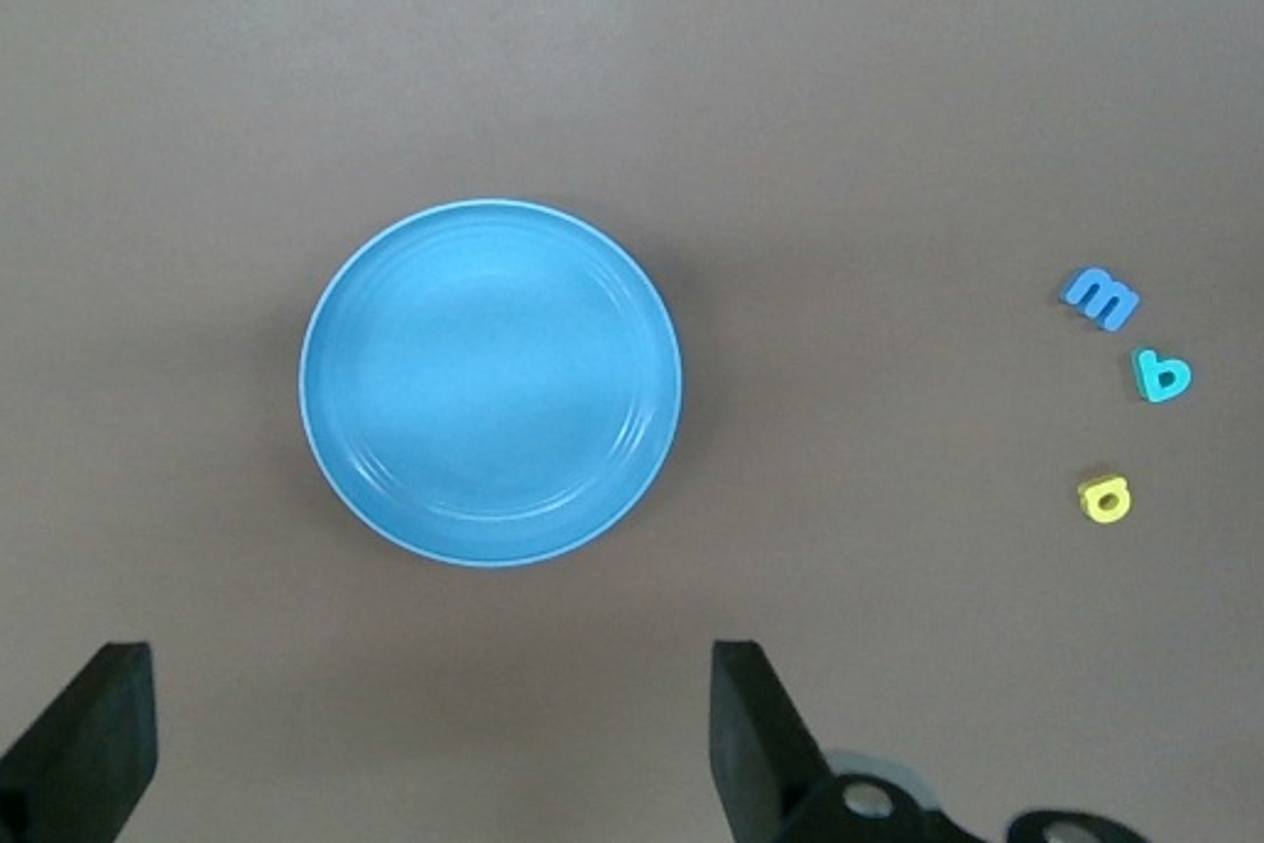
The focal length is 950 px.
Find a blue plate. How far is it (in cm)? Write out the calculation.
Pixel: (496, 373)
Edges: (302, 383), (679, 383)
Span in pixels = 679 - 302 = 377 px
Actual span: about 19.6 cm
Distance from the camera = focal length * actual span / span in pixels = 950 * 19.6 / 377 = 49.4 cm
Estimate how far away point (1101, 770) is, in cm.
56.9
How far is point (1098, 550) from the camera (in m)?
0.542
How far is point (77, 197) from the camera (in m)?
0.495
